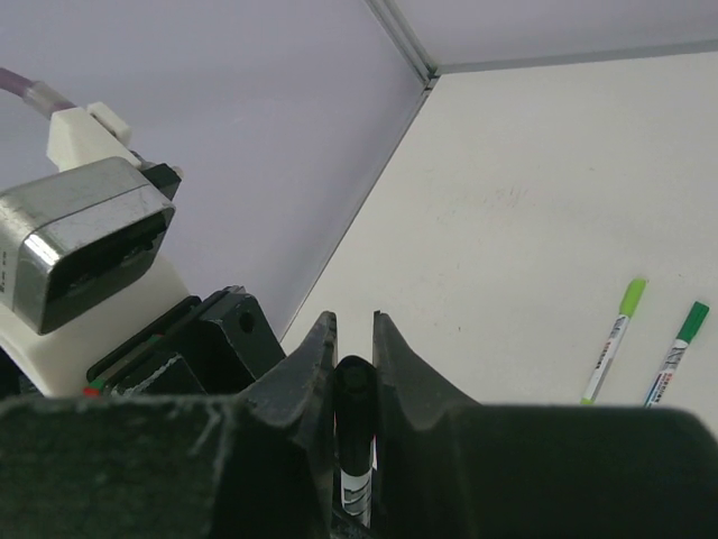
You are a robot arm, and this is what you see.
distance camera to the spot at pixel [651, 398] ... 39.2 centimeters
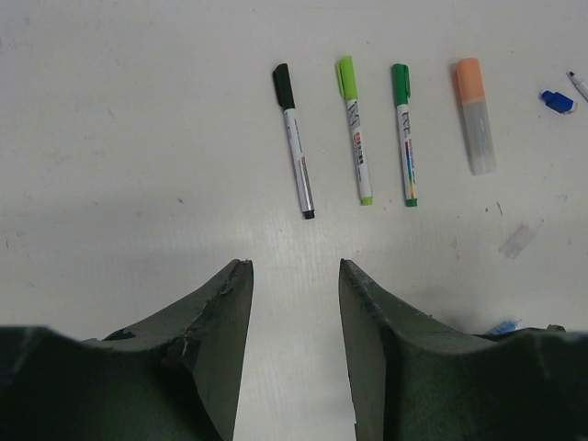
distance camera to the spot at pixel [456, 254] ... 36.3 centimeters
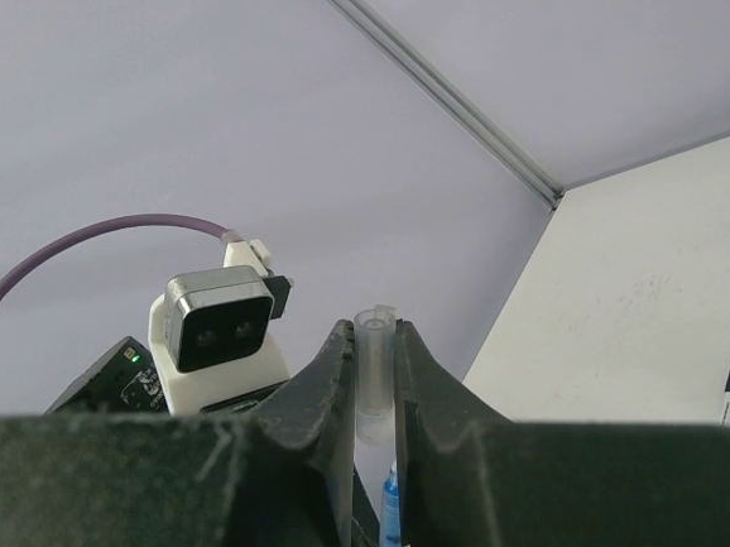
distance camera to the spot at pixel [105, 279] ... 66.2 centimeters
